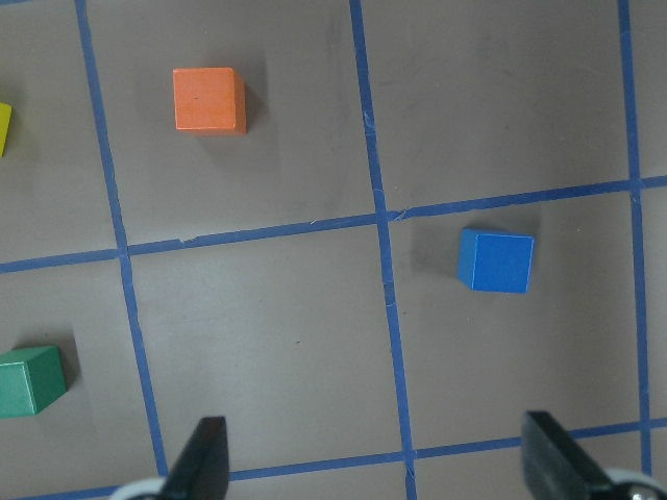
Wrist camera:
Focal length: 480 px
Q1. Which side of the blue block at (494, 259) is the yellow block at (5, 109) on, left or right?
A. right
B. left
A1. B. left

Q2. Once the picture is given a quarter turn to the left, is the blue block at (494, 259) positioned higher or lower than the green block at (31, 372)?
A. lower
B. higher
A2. B. higher

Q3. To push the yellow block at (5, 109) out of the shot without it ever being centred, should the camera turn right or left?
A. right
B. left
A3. A. right

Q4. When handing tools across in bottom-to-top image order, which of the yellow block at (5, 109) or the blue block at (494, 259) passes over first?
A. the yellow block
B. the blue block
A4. B. the blue block

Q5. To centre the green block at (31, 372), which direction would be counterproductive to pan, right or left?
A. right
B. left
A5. A. right

